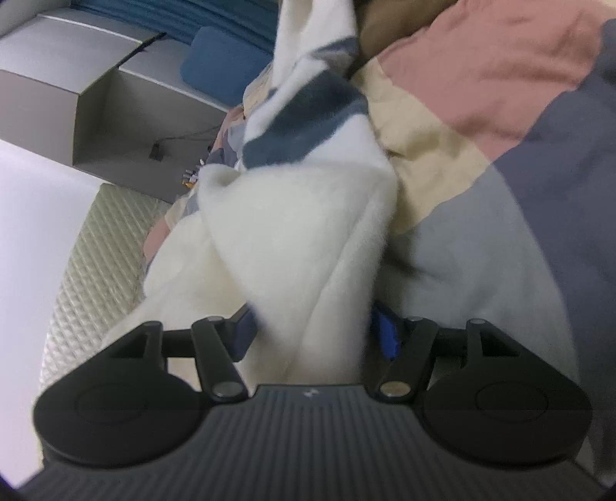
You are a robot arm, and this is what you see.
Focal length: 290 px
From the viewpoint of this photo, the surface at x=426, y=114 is 17.2 centimetres away.
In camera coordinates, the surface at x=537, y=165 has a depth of 10.4 centimetres.
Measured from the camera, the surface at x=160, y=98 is 142.7 centimetres away.
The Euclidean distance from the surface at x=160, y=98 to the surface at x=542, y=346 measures 193.1 centimetres.
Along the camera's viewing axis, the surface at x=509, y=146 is 12.1 centimetres out.
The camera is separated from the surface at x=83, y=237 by 107.6 centimetres.
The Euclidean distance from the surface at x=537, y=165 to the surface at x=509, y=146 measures 2.2 centimetres.
